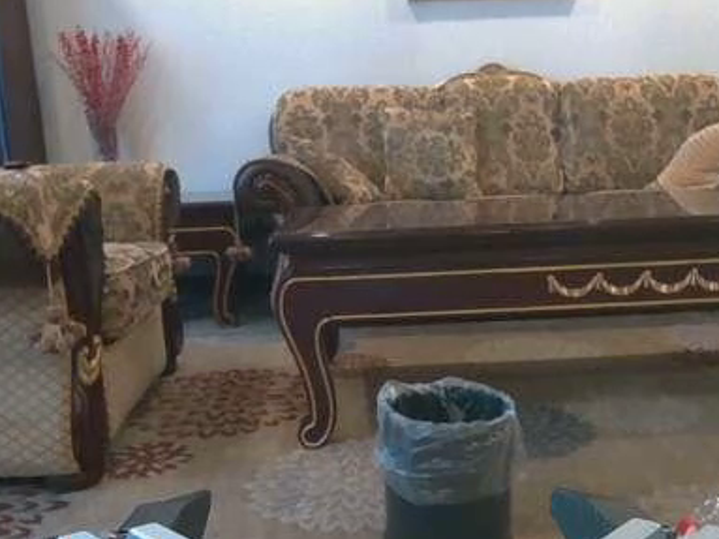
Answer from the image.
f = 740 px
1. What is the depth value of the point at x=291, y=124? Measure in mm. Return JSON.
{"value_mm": 3370}
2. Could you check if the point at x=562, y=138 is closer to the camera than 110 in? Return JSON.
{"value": false}
